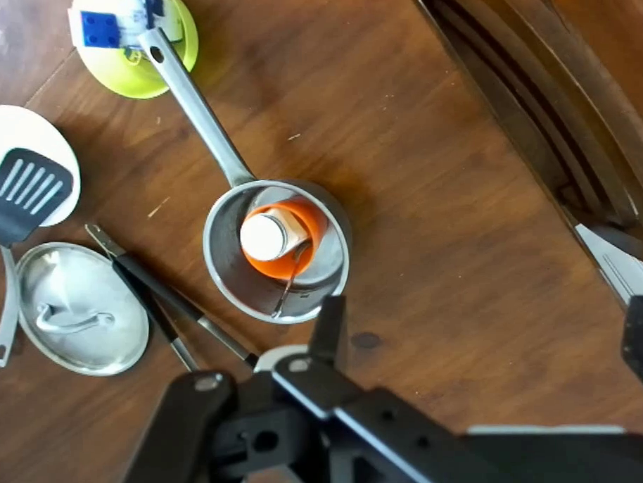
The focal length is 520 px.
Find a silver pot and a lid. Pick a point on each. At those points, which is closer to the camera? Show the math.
Silver pot: at (229, 261), depth: about 56.9 cm
Lid: at (79, 345), depth: about 70.3 cm
Compare the depths: 56.9 < 70.3
Closer: silver pot
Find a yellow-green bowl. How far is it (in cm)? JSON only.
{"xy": [134, 80], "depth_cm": 54.4}
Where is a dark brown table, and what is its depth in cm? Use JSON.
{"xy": [428, 247], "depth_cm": 58.4}
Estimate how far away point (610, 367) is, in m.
0.604
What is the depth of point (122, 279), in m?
0.648
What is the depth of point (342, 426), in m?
0.091
